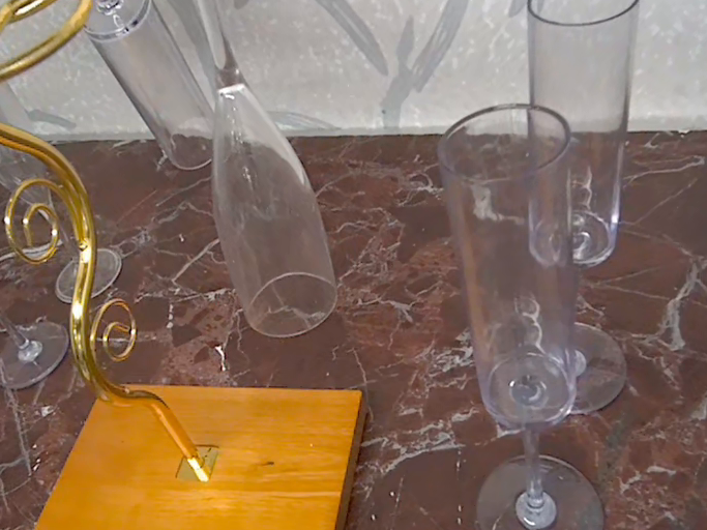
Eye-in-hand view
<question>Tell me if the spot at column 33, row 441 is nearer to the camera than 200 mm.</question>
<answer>no</answer>
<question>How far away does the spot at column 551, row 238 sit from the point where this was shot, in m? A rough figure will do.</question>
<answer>0.27 m</answer>
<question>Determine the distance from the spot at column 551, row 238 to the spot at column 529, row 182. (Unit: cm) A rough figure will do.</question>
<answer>3 cm</answer>
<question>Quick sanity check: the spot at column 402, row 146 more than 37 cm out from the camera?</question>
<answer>yes</answer>
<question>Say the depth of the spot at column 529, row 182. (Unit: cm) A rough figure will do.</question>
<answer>25 cm</answer>
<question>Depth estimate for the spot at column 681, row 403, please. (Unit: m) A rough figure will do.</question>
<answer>0.45 m</answer>
